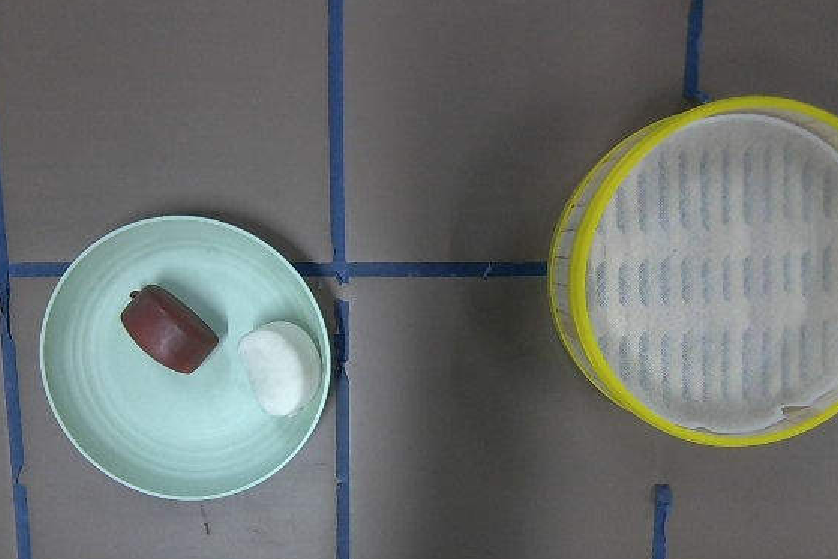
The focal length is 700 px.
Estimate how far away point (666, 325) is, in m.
0.478
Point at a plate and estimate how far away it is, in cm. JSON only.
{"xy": [138, 417], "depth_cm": 50.3}
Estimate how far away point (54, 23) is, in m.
0.472
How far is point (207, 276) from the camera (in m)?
0.491
